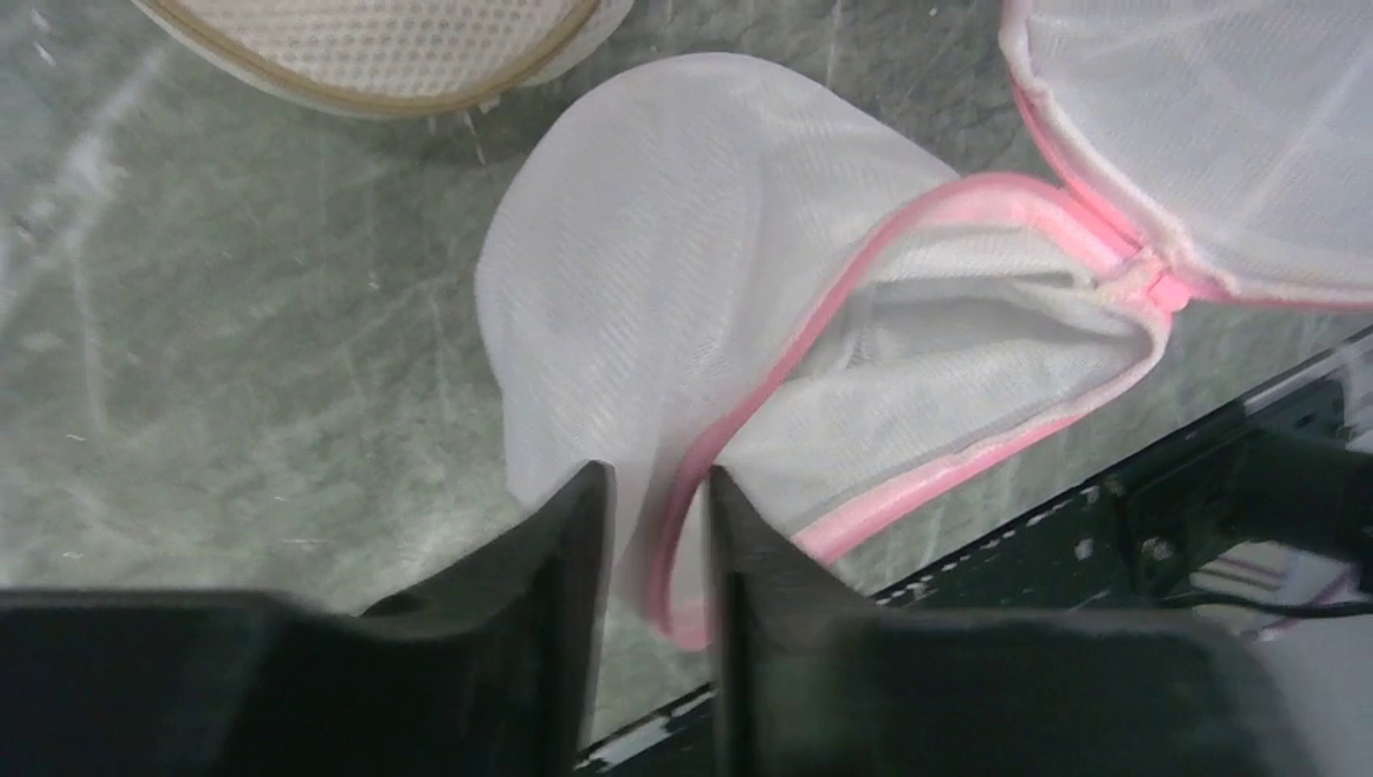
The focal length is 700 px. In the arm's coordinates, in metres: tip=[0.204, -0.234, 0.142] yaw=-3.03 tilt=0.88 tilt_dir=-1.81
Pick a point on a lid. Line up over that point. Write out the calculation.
Lid: at (1198, 101)
Where the gripper would land: (538, 412)
Offset right in the picture ≈ 0.146 m
Offset up in the picture ≈ 0.093 m
Picture right, in the arm's axes = (cos(yaw), sin(yaw)) = (cos(-3.03), sin(-3.03)) = (-0.994, -0.111)
Picture up, in the arm's axes = (-sin(yaw), cos(yaw)) = (0.111, -0.994)
Move = offset right · picture right + offset up · picture up = 0.146 · (-0.994, -0.111) + 0.093 · (0.111, -0.994) = (-0.135, -0.109) m
New position = tip + move = (0.204, -0.234) + (-0.135, -0.109) = (0.069, -0.343) m
Distance to move = √((-0.135)² + (-0.109)²) = 0.174 m
Lined up before the move (within 0.02 m)? 0.174 ≥ 0.02, so no
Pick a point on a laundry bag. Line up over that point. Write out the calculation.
Laundry bag: at (803, 311)
Where the gripper would land: (538, 412)
Offset right in the picture ≈ 0.050 m
Offset up in the picture ≈ 0.037 m
Picture right, in the arm's axes = (cos(yaw), sin(yaw)) = (cos(-3.03), sin(-3.03)) = (-0.994, -0.111)
Picture up, in the arm's axes = (-sin(yaw), cos(yaw)) = (0.111, -0.994)
Move = offset right · picture right + offset up · picture up = 0.050 · (-0.994, -0.111) + 0.037 · (0.111, -0.994) = (-0.046, -0.042) m
New position = tip + move = (0.204, -0.234) + (-0.046, -0.042) = (0.158, -0.276) m
Distance to move = √((-0.046)² + (-0.042)²) = 0.062 m
Lined up before the move (within 0.02 m)? 0.062 ≥ 0.02, so no
